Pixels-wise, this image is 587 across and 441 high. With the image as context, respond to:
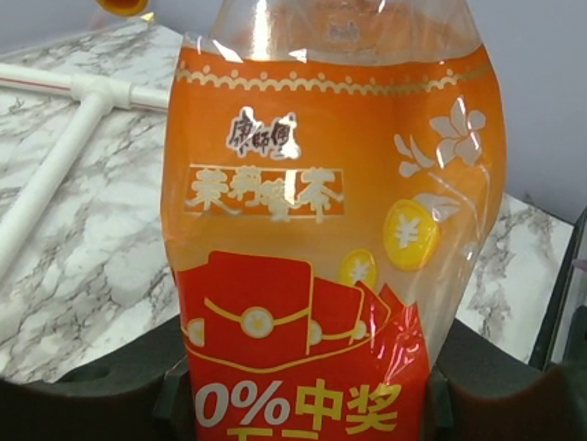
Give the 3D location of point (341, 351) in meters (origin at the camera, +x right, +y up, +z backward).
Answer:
(0.007, -0.018, -0.074)

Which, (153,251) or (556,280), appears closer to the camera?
(153,251)

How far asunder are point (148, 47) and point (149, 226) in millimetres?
391

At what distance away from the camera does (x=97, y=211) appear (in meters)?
0.53

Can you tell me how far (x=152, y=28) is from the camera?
0.86 metres

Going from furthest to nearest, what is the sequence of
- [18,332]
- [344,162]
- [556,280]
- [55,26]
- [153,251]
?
[55,26] → [556,280] → [153,251] → [18,332] → [344,162]

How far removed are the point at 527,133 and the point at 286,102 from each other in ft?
2.21

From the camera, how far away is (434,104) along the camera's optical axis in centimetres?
8.3

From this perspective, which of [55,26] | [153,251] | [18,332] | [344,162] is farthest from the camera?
[55,26]

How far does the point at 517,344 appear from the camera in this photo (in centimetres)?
48.6

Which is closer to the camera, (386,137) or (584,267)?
(386,137)

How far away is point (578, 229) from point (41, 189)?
604 millimetres

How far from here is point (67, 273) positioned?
47.0 cm

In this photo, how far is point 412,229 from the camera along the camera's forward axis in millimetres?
78

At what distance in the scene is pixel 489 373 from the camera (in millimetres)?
73

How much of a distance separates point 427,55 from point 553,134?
65.1 cm

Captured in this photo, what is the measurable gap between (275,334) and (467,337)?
3.7 centimetres

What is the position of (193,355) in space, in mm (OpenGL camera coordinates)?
(-14, -19, -78)

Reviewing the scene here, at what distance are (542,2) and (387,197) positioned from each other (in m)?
0.62

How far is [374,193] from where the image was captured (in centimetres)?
7.6

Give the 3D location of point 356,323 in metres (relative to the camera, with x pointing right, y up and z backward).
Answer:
(0.009, -0.014, -0.073)

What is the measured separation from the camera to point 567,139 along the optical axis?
643 mm
